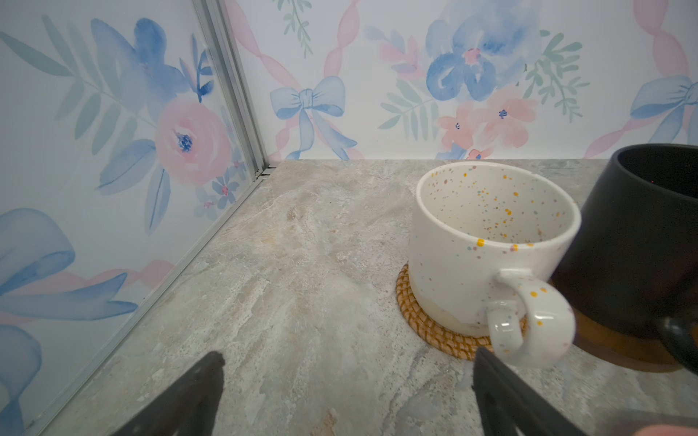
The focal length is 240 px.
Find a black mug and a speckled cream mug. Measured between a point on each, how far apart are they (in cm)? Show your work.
Black mug: pixel (626, 273), depth: about 15.2 cm
Speckled cream mug: pixel (495, 220), depth: about 19.4 cm
Gap in the image plane: about 6.4 cm
Depth gap = 19.4 - 15.2 = 4.2 cm
Total distance = sqrt(gap in the image plane^2 + depth gap^2) = sqrt(6.4^2 + 4.2^2) = 7.7 cm
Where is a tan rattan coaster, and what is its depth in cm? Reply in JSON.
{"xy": [459, 346], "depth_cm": 17.9}
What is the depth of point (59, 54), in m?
0.22
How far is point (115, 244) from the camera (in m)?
0.27
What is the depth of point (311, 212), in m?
0.34
